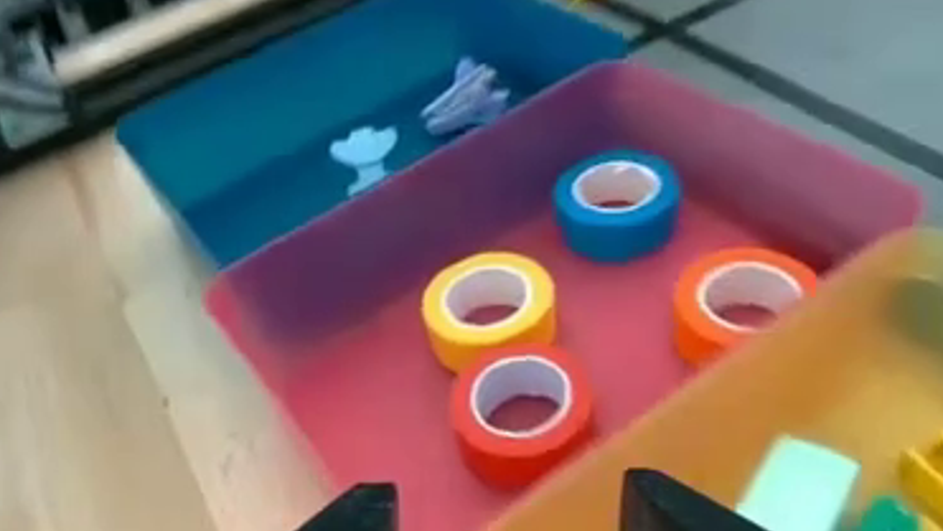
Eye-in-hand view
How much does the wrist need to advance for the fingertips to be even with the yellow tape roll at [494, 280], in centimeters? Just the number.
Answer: 29.3
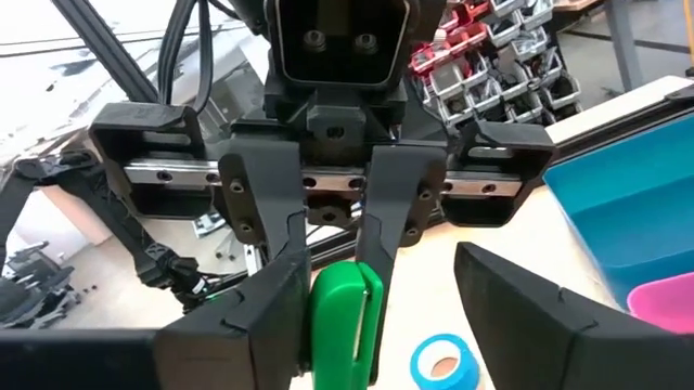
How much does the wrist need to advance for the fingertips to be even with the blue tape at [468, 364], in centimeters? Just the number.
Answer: 15.0
